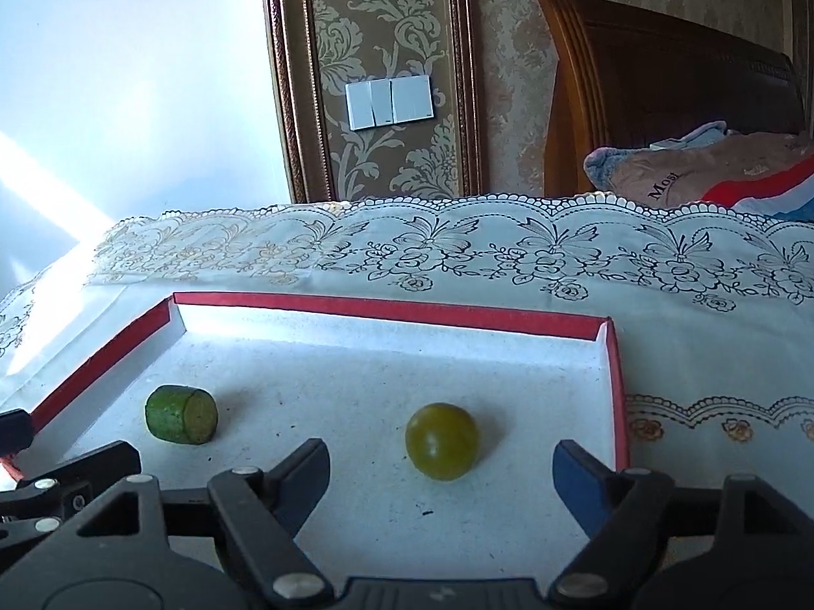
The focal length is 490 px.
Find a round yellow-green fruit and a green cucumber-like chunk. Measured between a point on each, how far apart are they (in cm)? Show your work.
Round yellow-green fruit: at (443, 441), depth ≈ 20.1 cm
Green cucumber-like chunk: at (181, 415), depth ≈ 22.5 cm
Gap in the image plane ≈ 13.7 cm
Depth gap = 22.5 - 20.1 = 2.4 cm
Straight-line distance = sqrt(gap in the image plane^2 + depth gap^2) = sqrt(13.7^2 + 2.4^2) = 13.9 cm
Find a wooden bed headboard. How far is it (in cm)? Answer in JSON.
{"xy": [670, 94], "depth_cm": 113.3}
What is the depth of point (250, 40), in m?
0.678
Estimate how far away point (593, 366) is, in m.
0.269
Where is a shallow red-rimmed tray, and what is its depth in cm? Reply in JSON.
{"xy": [391, 306], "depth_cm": 29.2}
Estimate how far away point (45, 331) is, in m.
0.369
